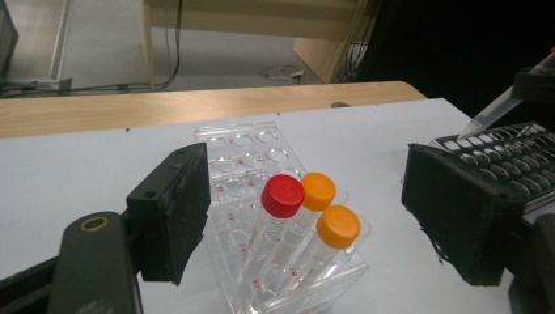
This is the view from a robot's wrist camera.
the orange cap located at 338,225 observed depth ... 143 mm
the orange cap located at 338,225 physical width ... 20 mm
